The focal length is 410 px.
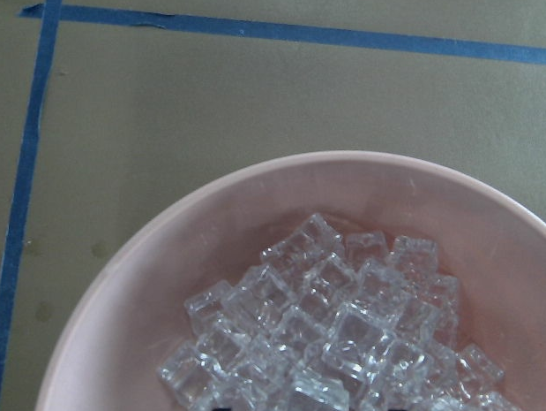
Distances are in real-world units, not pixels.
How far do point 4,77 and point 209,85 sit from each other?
12.0cm

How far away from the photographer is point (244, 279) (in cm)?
19.1

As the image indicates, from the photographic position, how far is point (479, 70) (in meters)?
0.245

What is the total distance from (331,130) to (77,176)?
0.149m

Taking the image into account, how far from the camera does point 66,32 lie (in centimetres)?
24.2

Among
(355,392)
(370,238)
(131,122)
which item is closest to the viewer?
(355,392)

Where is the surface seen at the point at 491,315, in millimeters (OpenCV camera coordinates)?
(99, 50, 183)

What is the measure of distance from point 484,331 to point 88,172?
0.223 meters

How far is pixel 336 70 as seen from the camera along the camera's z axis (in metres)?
0.243

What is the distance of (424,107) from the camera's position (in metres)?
0.242

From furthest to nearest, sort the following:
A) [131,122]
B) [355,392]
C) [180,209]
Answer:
[131,122]
[355,392]
[180,209]

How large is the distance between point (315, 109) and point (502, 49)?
0.120 metres

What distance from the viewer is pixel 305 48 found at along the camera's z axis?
0.244 metres

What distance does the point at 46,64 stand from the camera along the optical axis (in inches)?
9.45

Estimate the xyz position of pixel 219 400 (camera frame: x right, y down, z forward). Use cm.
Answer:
(-2.4, 8.5, 17.8)

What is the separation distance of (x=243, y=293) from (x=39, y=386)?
133mm

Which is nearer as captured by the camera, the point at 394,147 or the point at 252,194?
the point at 252,194

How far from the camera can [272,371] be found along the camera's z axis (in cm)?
17.6

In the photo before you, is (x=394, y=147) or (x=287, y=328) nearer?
(x=287, y=328)

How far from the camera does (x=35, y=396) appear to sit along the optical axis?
22.2 cm

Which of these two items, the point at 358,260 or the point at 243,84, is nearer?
the point at 358,260

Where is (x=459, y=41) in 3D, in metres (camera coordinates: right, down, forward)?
(0.113, -0.099, 0.246)

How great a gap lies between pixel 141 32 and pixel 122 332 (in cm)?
17.6
